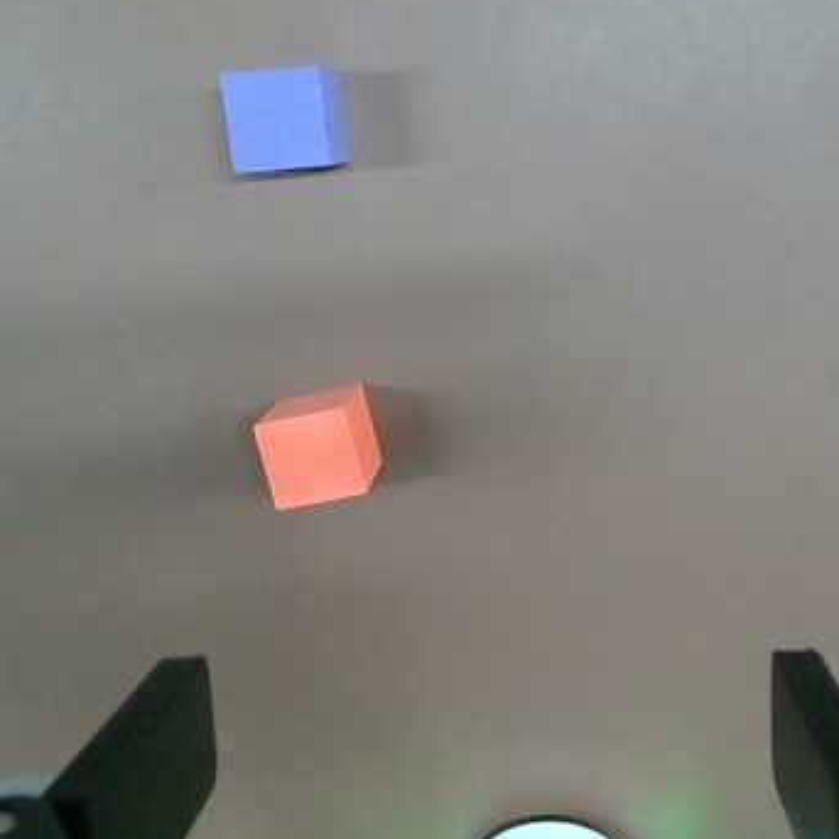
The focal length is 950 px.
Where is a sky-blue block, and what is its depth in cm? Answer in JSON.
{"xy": [285, 116], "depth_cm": 56.9}
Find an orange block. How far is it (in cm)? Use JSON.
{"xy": [317, 442], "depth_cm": 61.4}
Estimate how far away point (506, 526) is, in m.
0.69
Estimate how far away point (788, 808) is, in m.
0.14
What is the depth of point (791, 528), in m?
0.69
